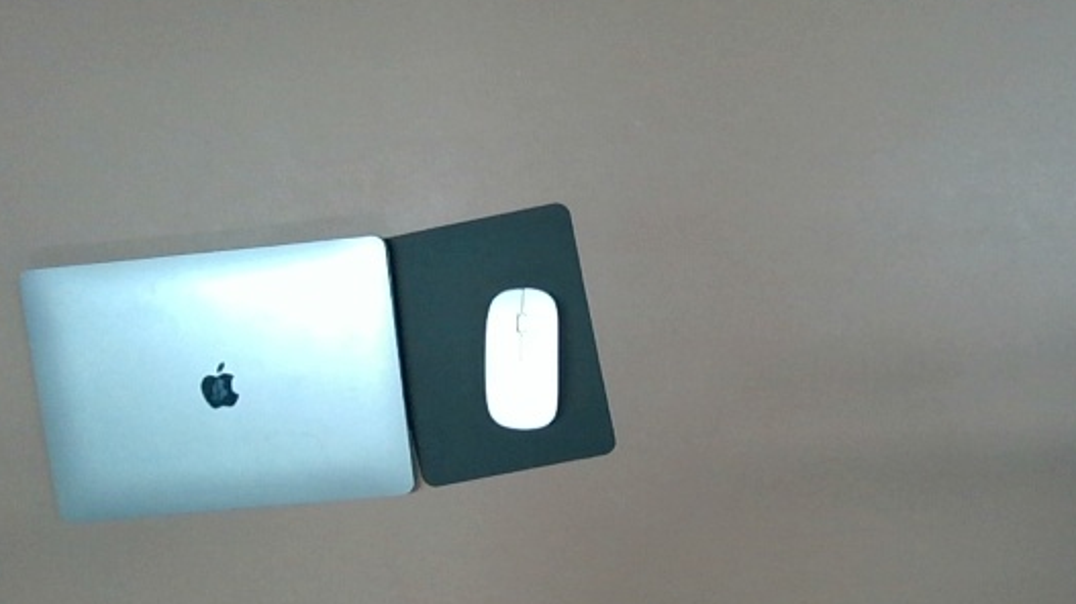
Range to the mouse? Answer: 24.7 in
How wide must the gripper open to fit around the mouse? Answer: 2.3 in
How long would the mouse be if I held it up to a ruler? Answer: 4.5 in
